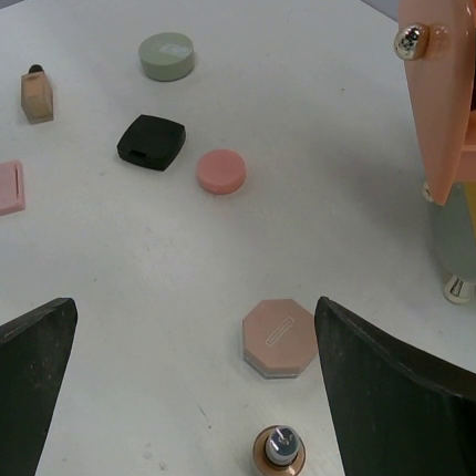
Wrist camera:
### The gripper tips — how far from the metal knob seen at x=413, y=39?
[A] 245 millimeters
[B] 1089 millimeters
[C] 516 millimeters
[A]

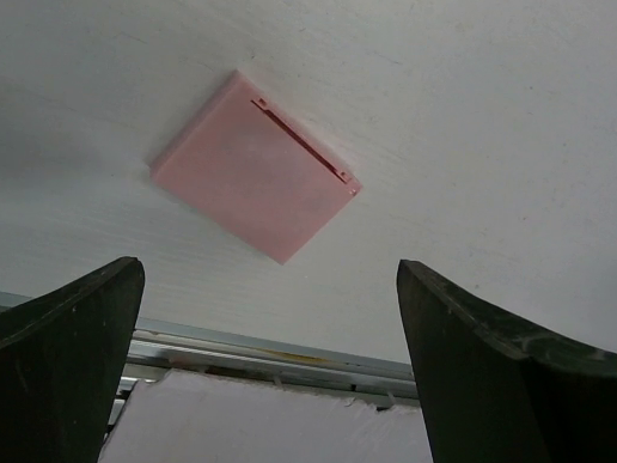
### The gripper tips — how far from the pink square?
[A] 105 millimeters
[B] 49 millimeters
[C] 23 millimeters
[B]

